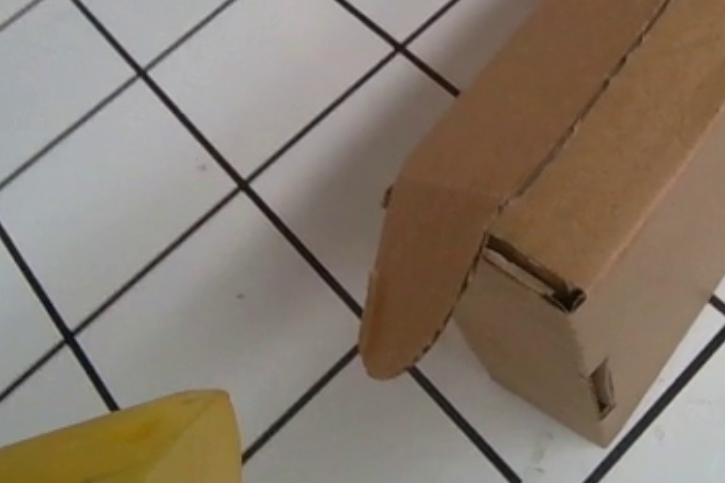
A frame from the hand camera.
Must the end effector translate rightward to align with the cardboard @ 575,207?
yes
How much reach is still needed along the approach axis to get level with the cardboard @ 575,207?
7.4 centimeters
